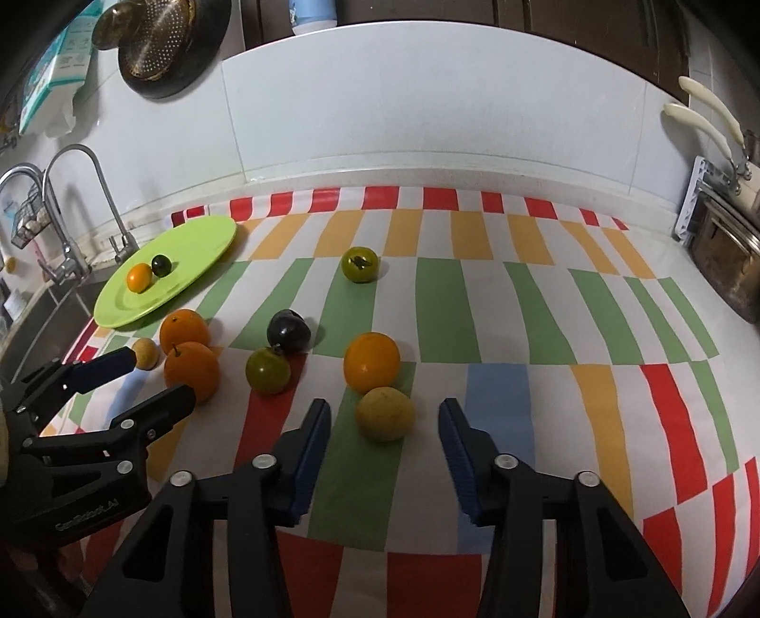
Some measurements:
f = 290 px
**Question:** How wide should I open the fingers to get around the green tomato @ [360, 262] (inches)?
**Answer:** About 1.2 inches, judging by the image.

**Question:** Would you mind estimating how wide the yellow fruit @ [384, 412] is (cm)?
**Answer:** That'd be about 2.9 centimetres.

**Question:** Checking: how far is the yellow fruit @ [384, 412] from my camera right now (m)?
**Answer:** Its depth is about 0.132 metres.

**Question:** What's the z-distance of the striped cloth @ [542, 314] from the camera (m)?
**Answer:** It's about 0.198 metres away.

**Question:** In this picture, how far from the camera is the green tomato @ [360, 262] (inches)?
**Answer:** About 8.6 inches.

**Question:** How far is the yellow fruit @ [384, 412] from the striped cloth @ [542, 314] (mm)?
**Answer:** Close to 145 millimetres.

